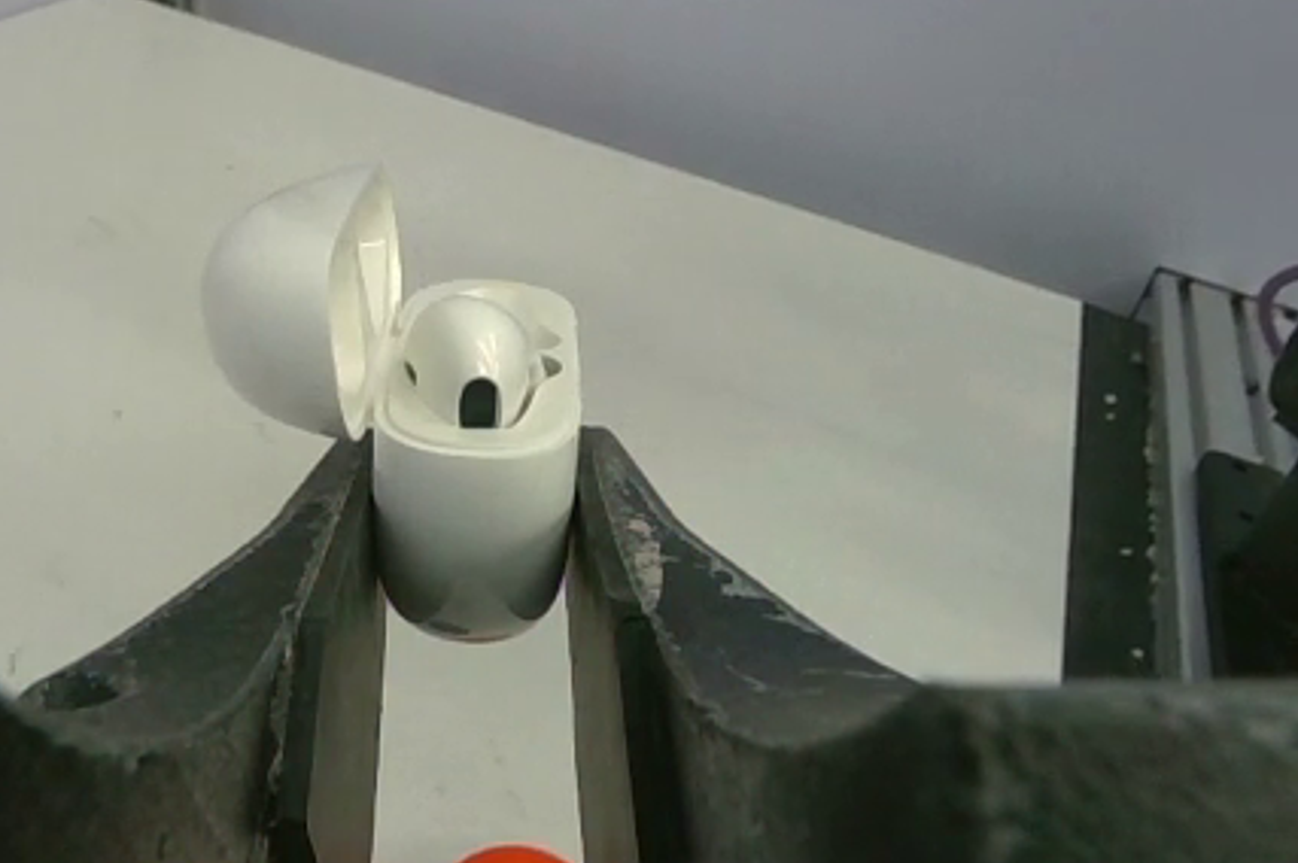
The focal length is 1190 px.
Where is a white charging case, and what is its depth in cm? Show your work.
Position in the image: (311, 317)
Opposite edges: (287, 189), (563, 567)
Span in pixels = sqrt((563 - 287)^2 + (567 - 189)^2) = 468 px
Physical span: about 4.7 cm
Distance from the camera = focal length * physical span / span in pixels = 1190 * 4.7 / 468 = 12.0 cm
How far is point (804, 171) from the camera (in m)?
0.790
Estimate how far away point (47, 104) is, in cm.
69.4
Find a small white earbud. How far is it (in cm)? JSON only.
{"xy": [472, 369], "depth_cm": 12.2}
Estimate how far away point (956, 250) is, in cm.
77.1
